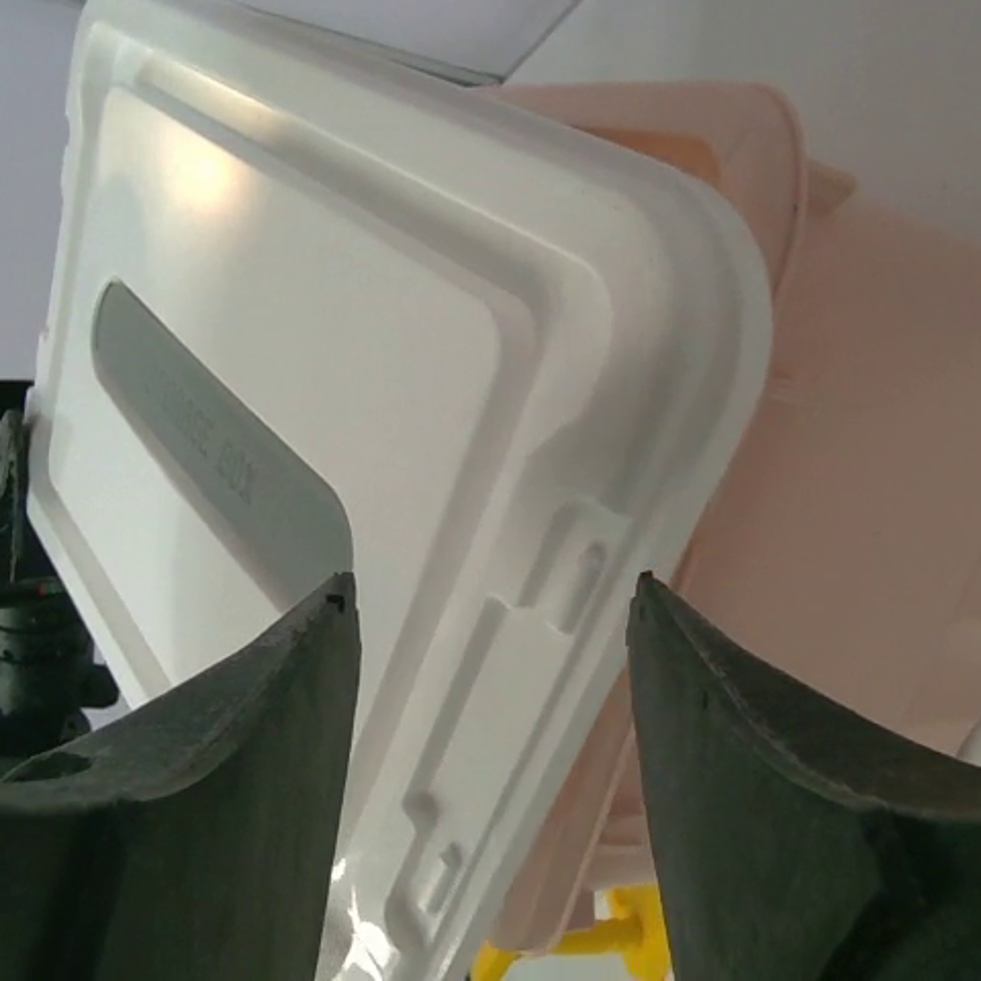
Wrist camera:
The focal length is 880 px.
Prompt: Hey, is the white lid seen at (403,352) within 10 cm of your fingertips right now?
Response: yes

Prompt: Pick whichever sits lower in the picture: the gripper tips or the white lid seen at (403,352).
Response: the gripper tips

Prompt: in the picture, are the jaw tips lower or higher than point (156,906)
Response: higher

